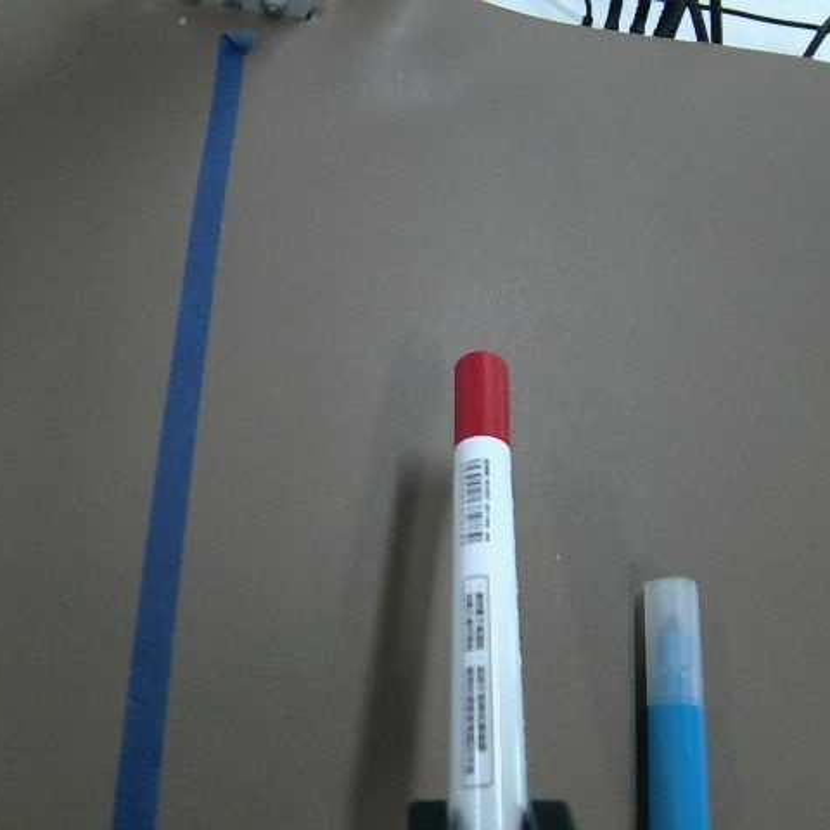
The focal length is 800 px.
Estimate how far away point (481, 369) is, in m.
0.214
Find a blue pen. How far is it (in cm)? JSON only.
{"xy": [673, 649], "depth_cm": 22.3}
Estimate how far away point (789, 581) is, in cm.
25.1
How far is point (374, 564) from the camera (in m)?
0.231
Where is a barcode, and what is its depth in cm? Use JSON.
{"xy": [478, 467], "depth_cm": 19.4}
